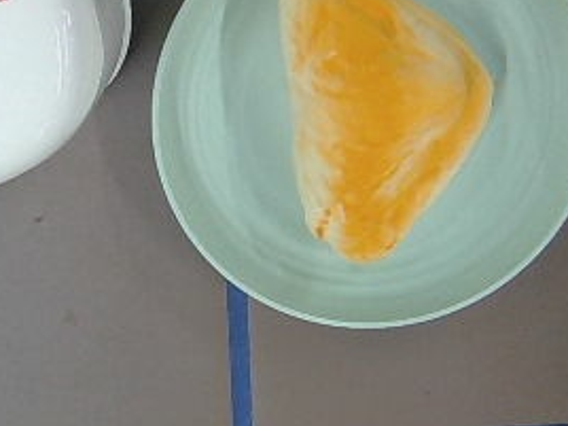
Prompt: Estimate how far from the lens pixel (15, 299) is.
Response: About 47.4 cm.

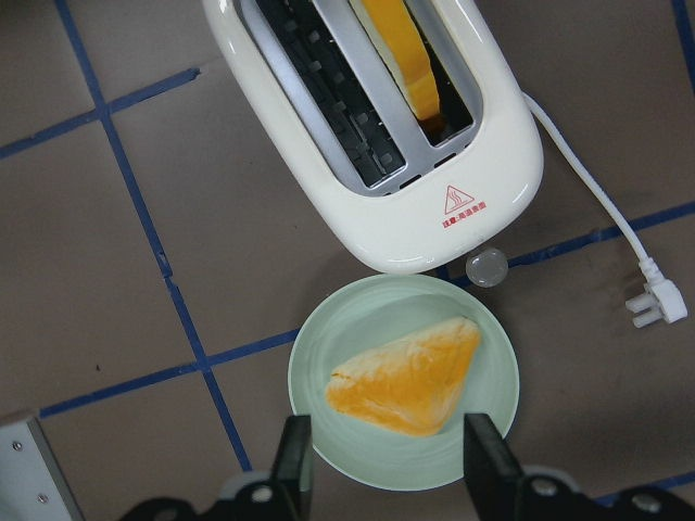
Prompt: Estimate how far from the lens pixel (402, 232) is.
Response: About 28.1 cm.

